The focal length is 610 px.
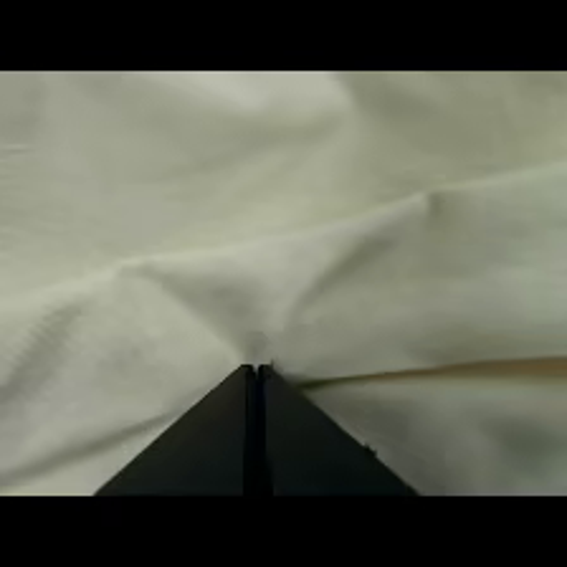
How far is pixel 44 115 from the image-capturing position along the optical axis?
0.515 feet

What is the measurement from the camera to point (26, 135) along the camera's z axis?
157mm
